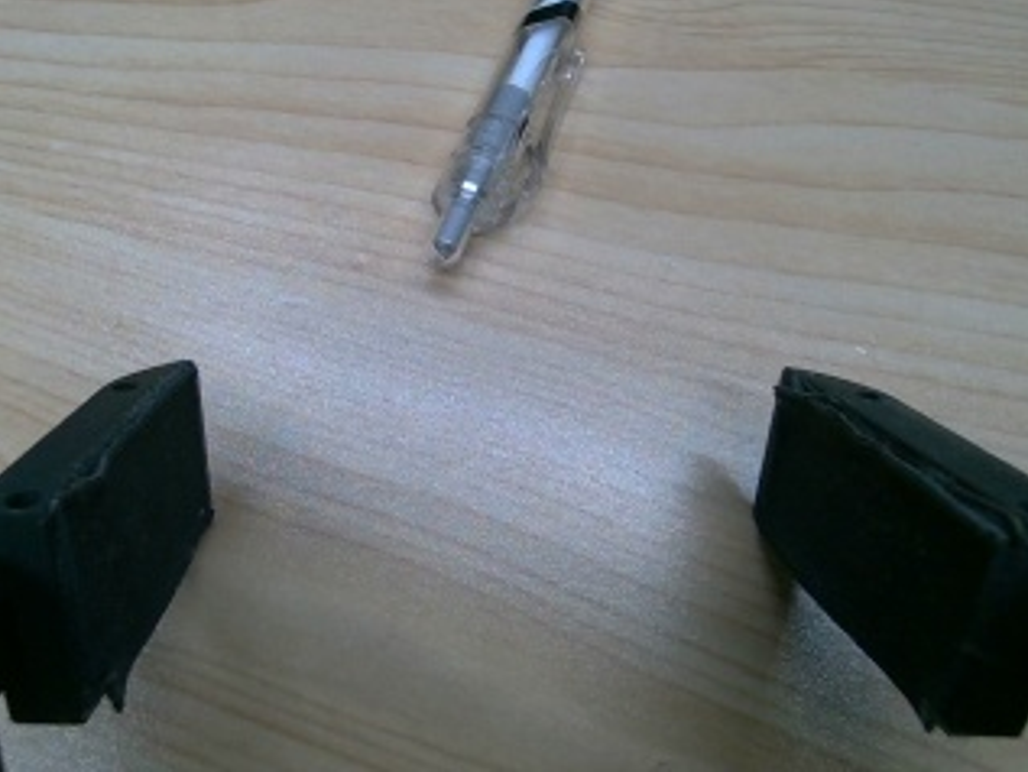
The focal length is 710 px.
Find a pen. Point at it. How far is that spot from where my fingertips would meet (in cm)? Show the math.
Where the fingertips would meet: pixel (478, 436), depth ≈ 11.2 cm
Pen: pixel (488, 186), depth ≈ 11.7 cm
Forward = object depth - fingertip depth = 11.7 - 11.2 = 0.5 cm
Right of the fingertips ≈ 0.2 cm
Down from the fingertips ≈ -4.1 cm
Total distance = √(forward² + right² + down²) = √(0.5² + 0.2² + (-4.1)²) = 4.1 cm
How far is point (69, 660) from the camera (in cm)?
6.3
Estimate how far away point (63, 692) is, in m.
0.064
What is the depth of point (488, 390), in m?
0.110
